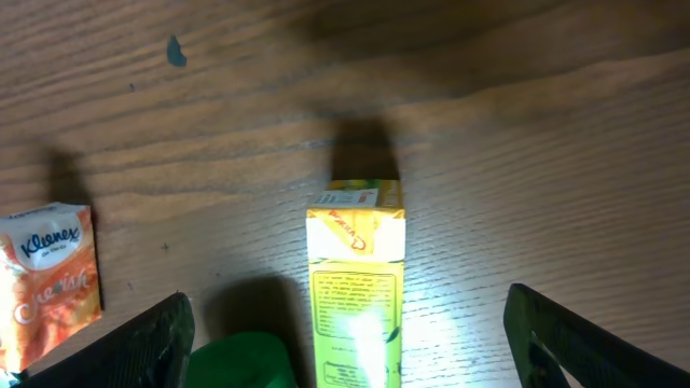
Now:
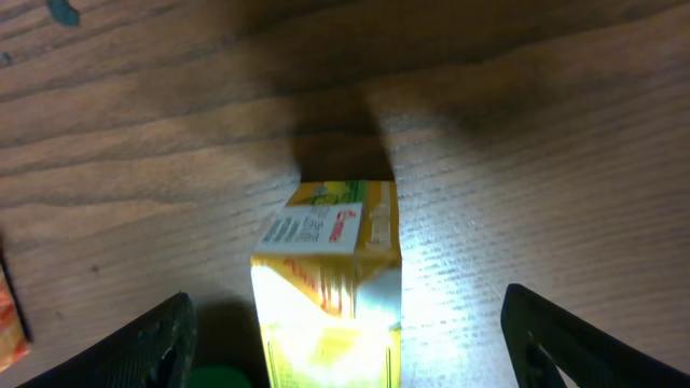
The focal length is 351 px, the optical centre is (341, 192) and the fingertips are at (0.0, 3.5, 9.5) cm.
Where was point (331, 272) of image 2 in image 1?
[359, 222]
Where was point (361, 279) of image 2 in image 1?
[378, 226]
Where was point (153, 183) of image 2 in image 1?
[221, 179]
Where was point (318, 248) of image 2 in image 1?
[352, 205]
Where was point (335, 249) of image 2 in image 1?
[363, 205]
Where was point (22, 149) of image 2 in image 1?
[128, 151]
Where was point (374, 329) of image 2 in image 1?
[386, 261]
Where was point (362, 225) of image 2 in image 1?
[379, 198]
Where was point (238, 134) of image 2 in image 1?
[289, 143]
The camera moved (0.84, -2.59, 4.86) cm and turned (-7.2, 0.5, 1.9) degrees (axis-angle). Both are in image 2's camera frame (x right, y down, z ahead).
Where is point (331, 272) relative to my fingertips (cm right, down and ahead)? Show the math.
Same point in image 1: (359, 222)
Lens distortion: small
Corrected for the turn = (359, 222) rotated by (7.2, -0.5, -1.9) degrees = (356, 177)
Disparity in y = 177 - 272 = -95 px
Pixels from centre = 177 - 192 = -15 px
Depth = (focal length * move down - pixels from centre * move ahead) / disparity = (351 * (-2.59) - (-15) * 4.86) / (-95) = (-909.09 - (-72.9)) / (-95) = -836.19 / (-95) = 8.8 cm
Right of the camera = (x - centre x) * depth / focal length = (331 - 341) * 8.8 / 351 = -0.3 cm
Down from the camera = (y - centre y) * depth / focal length = (272 - 192) * 8.8 / 351 = 2.0 cm
Offset = (right, down, depth) - fingertips = (-0.3, 2.0, 8.8) - (0.0, 3.5, 9.5) = (-0.3, -1.5, -0.7) cm
If I closed now, would that point be between the fingertips? maybe
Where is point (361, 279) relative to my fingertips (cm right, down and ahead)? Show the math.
Same point in image 1: (378, 226)
Lens distortion: small
Corrected for the turn = (378, 226) rotated by (7.2, -0.5, -1.9) degrees = (375, 181)
Disparity in y = 181 - 279 = -98 px
Pixels from centre = 181 - 192 = -11 px
Depth = (focal length * move down - pixels from centre * move ahead) / disparity = (351 * (-2.59) - (-11) * 4.86) / (-98) = (-909.09 - (-53.46)) / (-98) = -855.63 / (-98) = 8.7 cm
Right of the camera = (x - centre x) * depth / focal length = (361 - 341) * 8.7 / 351 = 0.5 cm
Down from the camera = (y - centre y) * depth / focal length = (279 - 192) * 8.7 / 351 = 2.2 cm
Offset = (right, down, depth) - fingertips = (0.5, 2.2, 8.7) - (0.0, 3.5, 9.5) = (0.5, -1.3, -0.8) cm
If I closed now, would that point be between the fingertips? maybe
